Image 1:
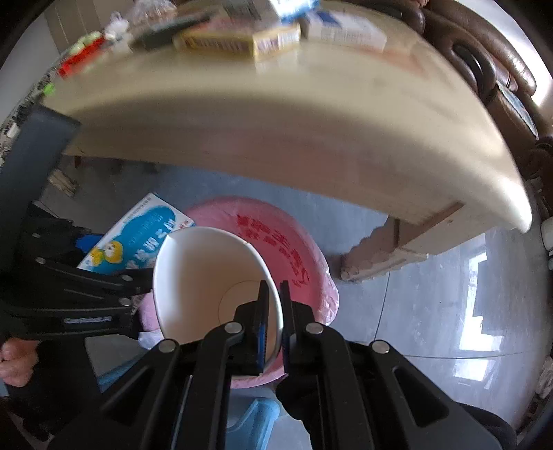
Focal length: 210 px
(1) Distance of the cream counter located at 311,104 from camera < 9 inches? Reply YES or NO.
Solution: YES.
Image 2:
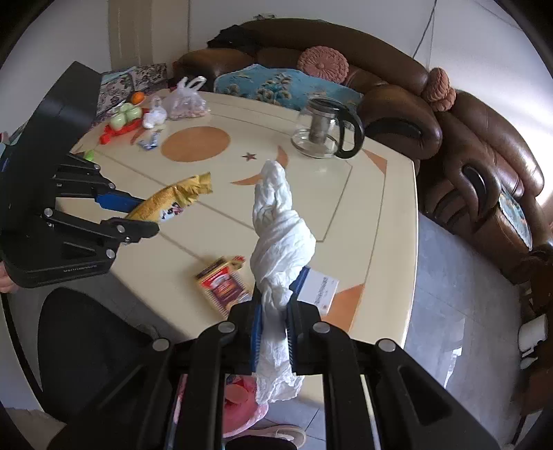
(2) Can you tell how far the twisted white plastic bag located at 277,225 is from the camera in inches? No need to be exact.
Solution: ~4 inches.
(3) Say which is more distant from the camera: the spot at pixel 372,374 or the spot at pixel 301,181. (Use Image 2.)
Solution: The spot at pixel 301,181.
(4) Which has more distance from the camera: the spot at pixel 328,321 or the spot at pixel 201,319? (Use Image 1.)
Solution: The spot at pixel 328,321.
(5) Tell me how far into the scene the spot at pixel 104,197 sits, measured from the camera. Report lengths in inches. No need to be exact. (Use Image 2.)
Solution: ~5 inches.
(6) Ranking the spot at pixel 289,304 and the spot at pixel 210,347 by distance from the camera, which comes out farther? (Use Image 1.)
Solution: The spot at pixel 289,304.
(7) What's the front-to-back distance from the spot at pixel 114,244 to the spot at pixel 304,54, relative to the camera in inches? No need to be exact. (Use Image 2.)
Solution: ~39 inches.
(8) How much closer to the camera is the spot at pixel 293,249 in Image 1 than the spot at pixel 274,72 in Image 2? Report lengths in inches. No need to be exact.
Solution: 32 inches.
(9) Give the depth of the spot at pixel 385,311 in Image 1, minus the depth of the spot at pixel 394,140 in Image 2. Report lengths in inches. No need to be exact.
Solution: -17 inches.
